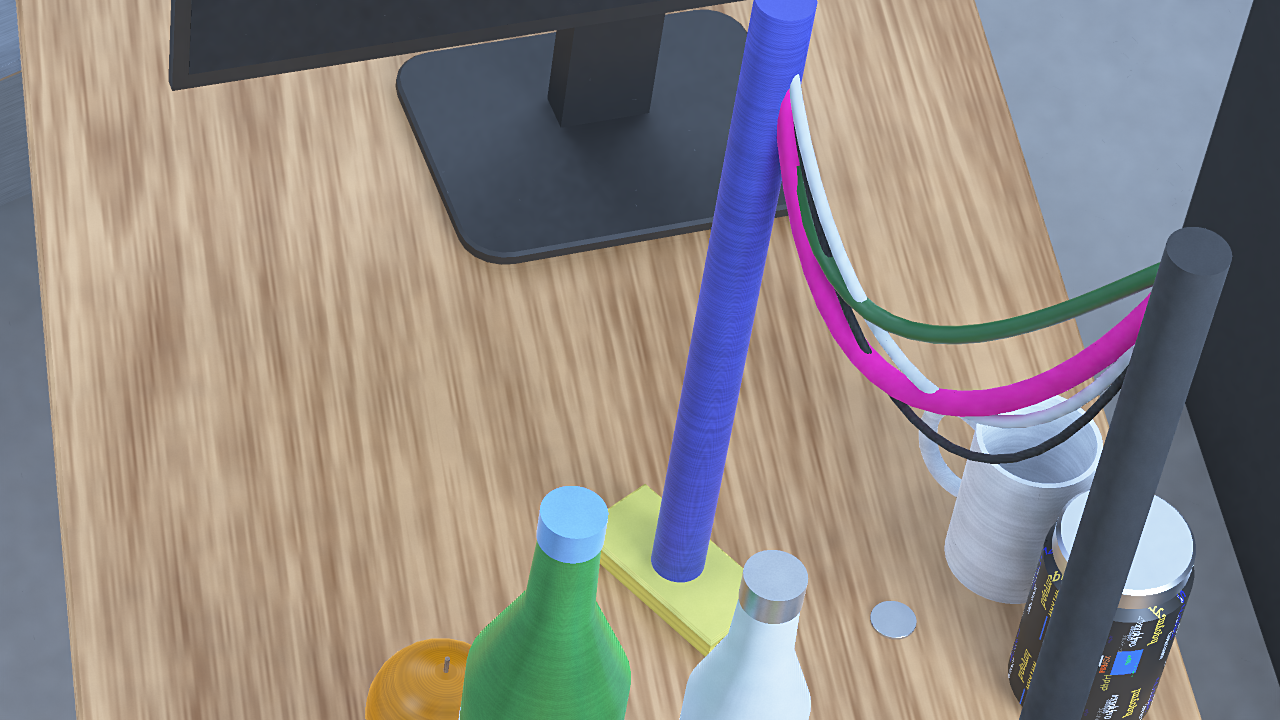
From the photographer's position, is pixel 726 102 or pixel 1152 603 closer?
pixel 1152 603

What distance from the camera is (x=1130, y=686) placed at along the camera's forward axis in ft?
6.570

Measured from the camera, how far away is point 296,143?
7.423 feet

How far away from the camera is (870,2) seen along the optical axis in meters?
2.399

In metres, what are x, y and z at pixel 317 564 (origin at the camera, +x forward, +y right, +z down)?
(2.058, -0.169, 0.107)

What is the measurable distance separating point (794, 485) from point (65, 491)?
39.3 cm

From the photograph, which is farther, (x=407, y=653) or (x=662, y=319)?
(x=662, y=319)

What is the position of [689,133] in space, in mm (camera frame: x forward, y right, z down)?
(2291, 29, -132)

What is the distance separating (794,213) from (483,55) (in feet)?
1.713

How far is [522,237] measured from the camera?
2219 mm

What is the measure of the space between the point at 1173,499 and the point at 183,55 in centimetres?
120.7

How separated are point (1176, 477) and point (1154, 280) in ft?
4.779

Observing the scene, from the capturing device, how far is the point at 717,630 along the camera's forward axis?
2.039 m

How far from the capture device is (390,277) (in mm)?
2201

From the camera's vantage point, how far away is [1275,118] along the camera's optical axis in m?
2.927

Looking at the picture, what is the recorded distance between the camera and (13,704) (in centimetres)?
282.9

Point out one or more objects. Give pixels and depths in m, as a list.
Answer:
- monitor [518,109]: 2.288 m
- mug [1010,499]: 2.034 m

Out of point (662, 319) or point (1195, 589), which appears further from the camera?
point (1195, 589)
